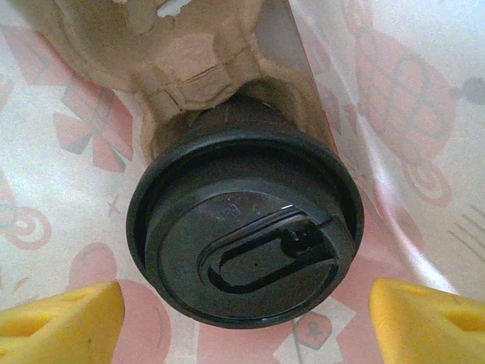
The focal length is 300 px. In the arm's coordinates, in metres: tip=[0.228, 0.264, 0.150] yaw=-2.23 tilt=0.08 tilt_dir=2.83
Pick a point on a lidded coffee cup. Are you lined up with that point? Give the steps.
Lidded coffee cup: pixel (246, 239)
Where the gripper would land: (245, 272)
Offset right in the image ~ 0.000 m
Offset up in the image ~ 0.014 m
Image right, in the arm's axes = (cos(yaw), sin(yaw)) = (cos(-2.23), sin(-2.23)) = (-0.612, -0.790)
Image up, in the arm's axes = (-sin(yaw), cos(yaw)) = (0.790, -0.612)
Move = offset right * image right + offset up * image up = 0.000 * (-0.612, -0.790) + 0.014 * (0.790, -0.612) = (0.011, -0.009) m
Goal = tip + move = (0.228, 0.264) + (0.011, -0.009) = (0.239, 0.255) m
Length of the move = sqrt(0.011**2 + (-0.009)**2) = 0.014 m
Lined up (within 0.02 m)? 0.014 < 0.02, so yes
